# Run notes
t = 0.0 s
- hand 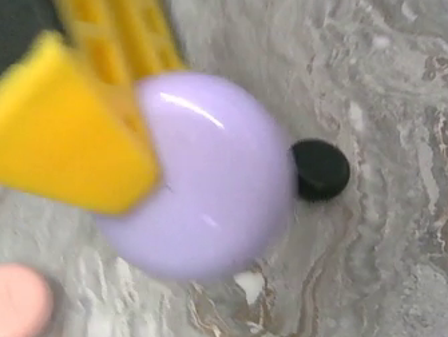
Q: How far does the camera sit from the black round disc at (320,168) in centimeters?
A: Around 36.5 cm.
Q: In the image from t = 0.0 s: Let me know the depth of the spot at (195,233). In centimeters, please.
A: The depth is 12.1 cm.
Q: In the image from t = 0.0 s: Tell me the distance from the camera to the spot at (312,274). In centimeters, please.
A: Maybe 33.6 cm.
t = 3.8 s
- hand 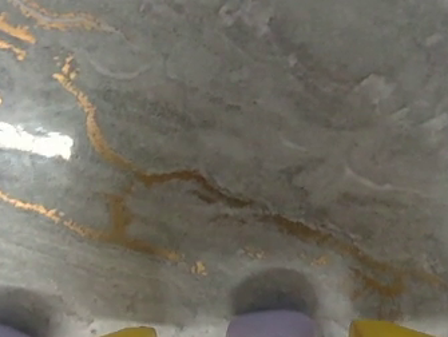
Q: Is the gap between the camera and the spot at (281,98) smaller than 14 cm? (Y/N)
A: Y.
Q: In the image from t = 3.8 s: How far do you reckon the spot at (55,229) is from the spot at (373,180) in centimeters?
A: The distance is about 5.6 cm.
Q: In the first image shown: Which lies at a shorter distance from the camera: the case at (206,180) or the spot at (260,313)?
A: That would be the case at (206,180).
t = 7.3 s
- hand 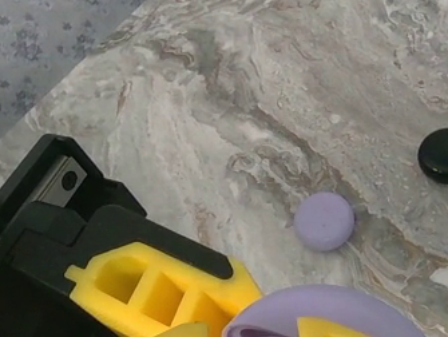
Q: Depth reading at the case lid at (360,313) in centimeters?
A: It's roughly 10.2 cm from the lens.
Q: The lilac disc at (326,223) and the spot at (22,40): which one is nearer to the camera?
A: Closer: the lilac disc at (326,223)
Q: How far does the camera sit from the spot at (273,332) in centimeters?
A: I'd say 10.1 cm.
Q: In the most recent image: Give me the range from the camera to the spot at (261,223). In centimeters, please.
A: Depth: 46.1 cm.
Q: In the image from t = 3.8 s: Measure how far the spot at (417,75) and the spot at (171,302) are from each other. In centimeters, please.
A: About 6.1 cm.
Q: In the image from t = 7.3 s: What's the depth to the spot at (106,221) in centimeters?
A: 13.4 cm or so.
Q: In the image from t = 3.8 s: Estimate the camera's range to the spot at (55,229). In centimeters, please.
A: I'd say 9.4 cm.
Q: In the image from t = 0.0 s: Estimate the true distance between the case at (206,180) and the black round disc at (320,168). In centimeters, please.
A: ~25.7 cm
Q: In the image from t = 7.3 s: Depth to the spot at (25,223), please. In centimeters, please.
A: About 13.8 cm.
